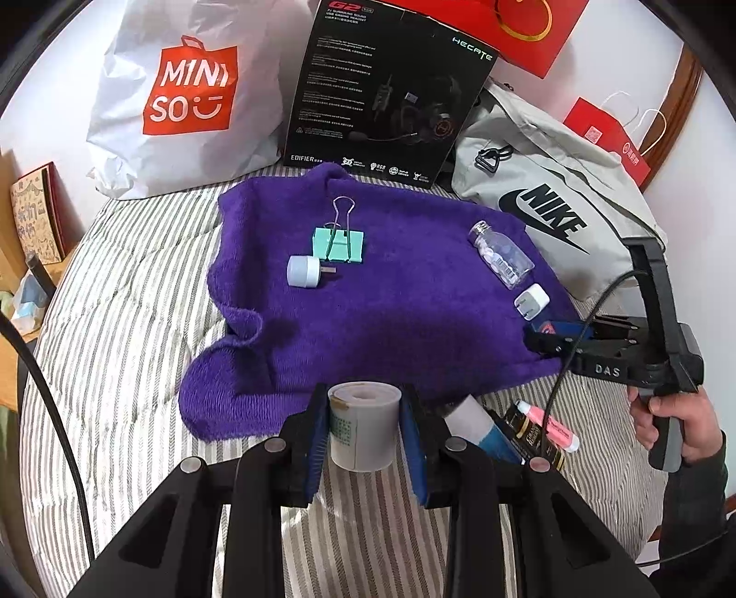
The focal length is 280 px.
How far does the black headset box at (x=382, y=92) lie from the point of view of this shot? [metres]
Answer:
0.239 m.
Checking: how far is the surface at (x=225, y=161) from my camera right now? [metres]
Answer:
0.232 m.
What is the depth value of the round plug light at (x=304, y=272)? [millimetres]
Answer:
192 mm.
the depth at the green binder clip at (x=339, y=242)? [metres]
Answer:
0.227 m.
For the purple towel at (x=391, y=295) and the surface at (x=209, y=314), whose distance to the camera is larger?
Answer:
The purple towel at (x=391, y=295).
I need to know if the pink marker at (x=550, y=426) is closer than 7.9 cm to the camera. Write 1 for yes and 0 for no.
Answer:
0
